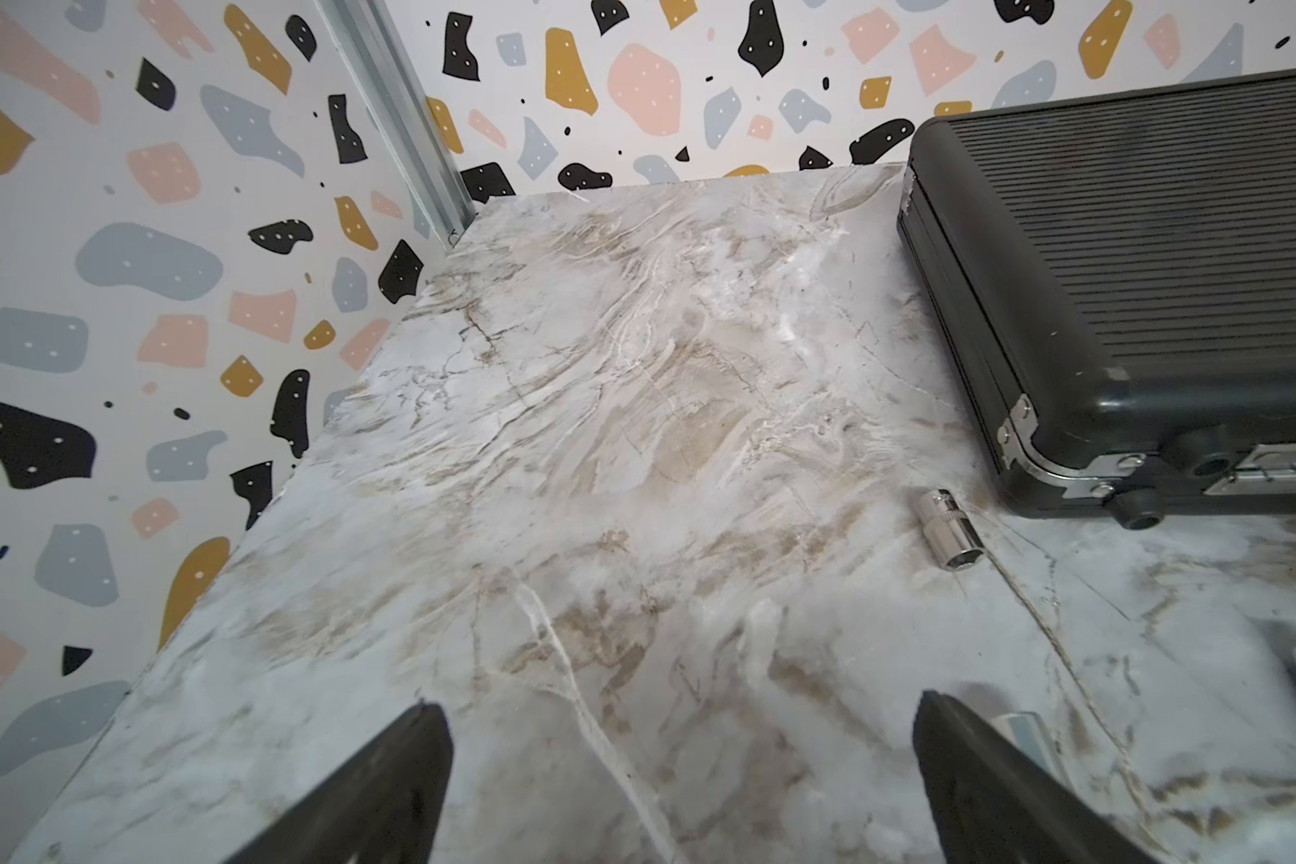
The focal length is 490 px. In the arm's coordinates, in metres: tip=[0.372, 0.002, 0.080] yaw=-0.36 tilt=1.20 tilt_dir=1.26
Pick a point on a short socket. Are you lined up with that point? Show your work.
Short socket: pixel (957, 547)
Where the gripper would land, going straight down: (715, 791)
Gap right in the picture ≈ 0.090 m
Gap up in the picture ≈ 0.063 m
Picture right, in the arm's axes = (cos(yaw), sin(yaw)) = (cos(-0.36), sin(-0.36)) = (0.936, -0.352)
Picture up, in the arm's axes = (-sin(yaw), cos(yaw)) = (0.352, 0.936)
Move = gap right * picture right + gap up * picture up = 0.090 * (0.936, -0.352) + 0.063 * (0.352, 0.936) = (0.106, 0.027) m
Goal = tip + move = (0.372, 0.002) + (0.106, 0.027) = (0.478, 0.029) m
Distance to move = sqrt(0.106^2 + 0.027^2) = 0.109 m
Lined up (within 0.02 m)? 0.109 >= 0.02, so no
